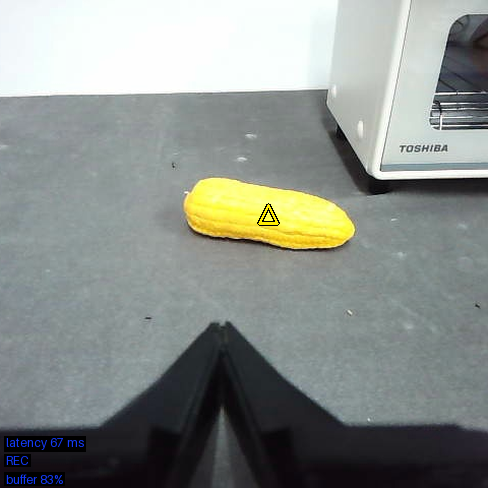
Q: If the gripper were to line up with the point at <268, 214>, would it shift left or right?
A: right
